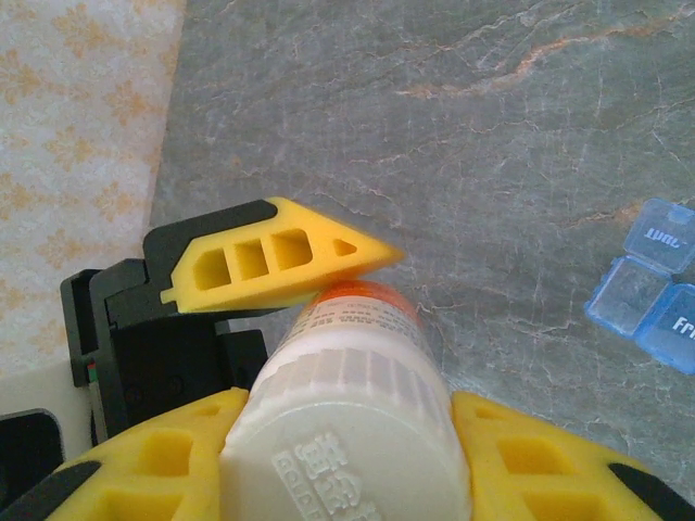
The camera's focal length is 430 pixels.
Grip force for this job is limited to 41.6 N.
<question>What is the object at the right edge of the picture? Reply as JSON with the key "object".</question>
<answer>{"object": "blue translucent plastic case with lidded compartments"}</answer>
<question>Seen from the camera, which is farther off, the surface at x=517, y=70 or the surface at x=392, y=470?</question>
<answer>the surface at x=517, y=70</answer>
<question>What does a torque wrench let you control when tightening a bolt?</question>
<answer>The amount of torque applied</answer>
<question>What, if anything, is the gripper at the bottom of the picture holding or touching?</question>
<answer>It is holding a white plastic bottle with a ridged cap between its yellow fingers.</answer>
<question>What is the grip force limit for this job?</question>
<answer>The grip force limit is 41.6 N.</answer>
<question>Depth-wise, the surface at x=424, y=51 or the surface at x=40, y=326: which comes first?</question>
<answer>the surface at x=424, y=51</answer>
<question>For the surface at x=628, y=157 and the surface at x=22, y=223, which is farther from the camera?</question>
<answer>the surface at x=22, y=223</answer>
<question>Depth of the small white pill bottle at x=364, y=358 from the viewer, in mm?</question>
<answer>72mm</answer>
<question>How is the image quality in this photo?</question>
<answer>The photo is evenly lit and clear enough to make out the main objects, though it is a little soft and grainy.</answer>
